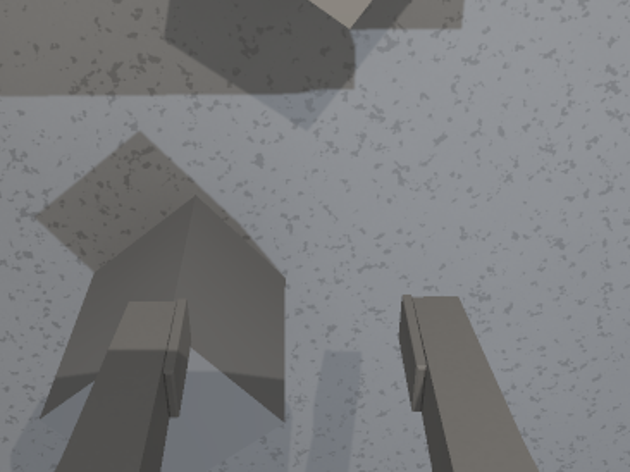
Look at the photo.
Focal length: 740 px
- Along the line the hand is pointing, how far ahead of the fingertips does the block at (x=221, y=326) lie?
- around 1.8 cm
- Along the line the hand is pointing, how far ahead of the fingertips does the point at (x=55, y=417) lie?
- around 0.8 cm
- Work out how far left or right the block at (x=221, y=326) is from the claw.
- 1.4 cm to the left
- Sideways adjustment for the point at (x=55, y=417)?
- 4.2 cm to the left
